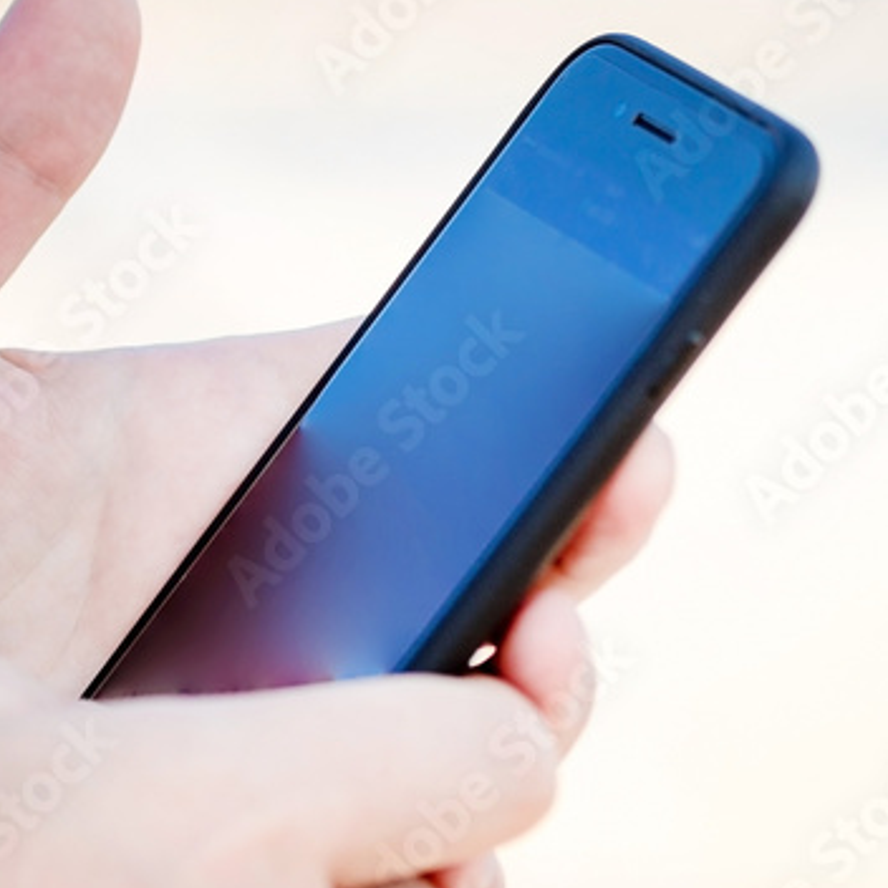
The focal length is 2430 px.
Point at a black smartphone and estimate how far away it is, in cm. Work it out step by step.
Pixel: (485, 387)
Endpoints: (218, 689), (742, 99)
Apparent span = √((742 − 218)² + (689 − 99)²) = 789 px
Actual span ≈ 11.0 cm
Distance from the camera = focal length × actual span / apparent span = 2430 × 11.0 / 789 = 33.9 cm
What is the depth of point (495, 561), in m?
0.329
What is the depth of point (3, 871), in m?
0.253
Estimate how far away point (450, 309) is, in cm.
34.8
